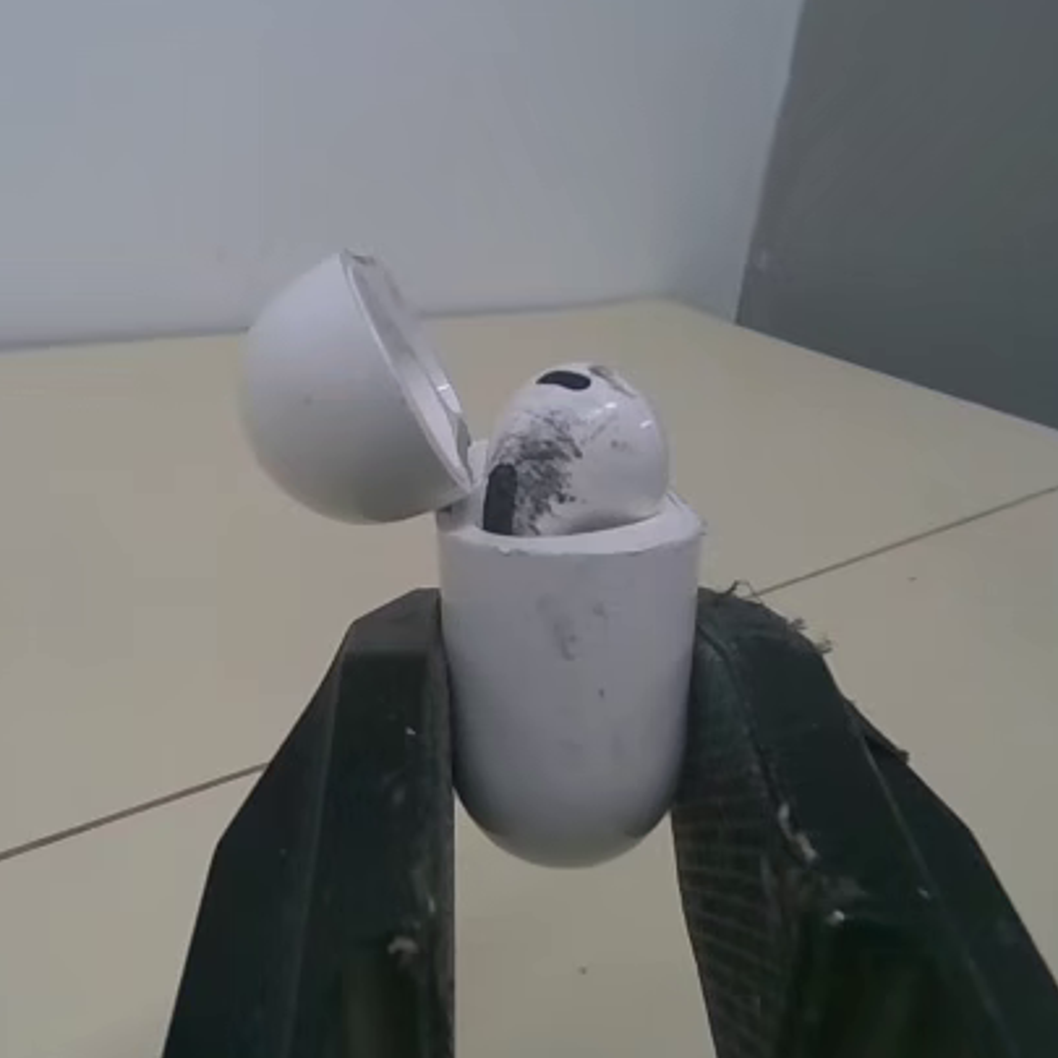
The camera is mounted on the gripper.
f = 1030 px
(1) If the wrist camera were rolled a full turn about its viewing axis before the shot, which side of the earbud near <576, 463> would the lid near <348, 398> appear on, left or right?
Solution: Left
(2) Of the two sideways gaps around the lid near <348, 398>, is the gap to the left border the smaller one?
Solution: Yes
